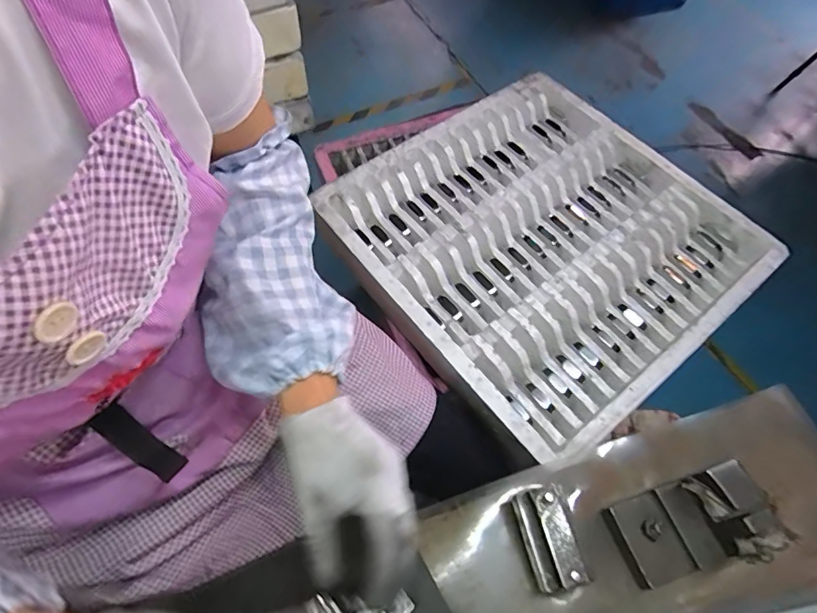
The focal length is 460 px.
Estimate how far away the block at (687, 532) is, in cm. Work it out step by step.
Endpoints: (623, 558), (770, 503)
Physical span ≈ 12.3 cm
Apparent span = √((770 - 623)² + (558 - 503)²) = 157 px
Distance = focal length · physical span / apparent span = 460 · 12.3 / 157 = 36.0 cm
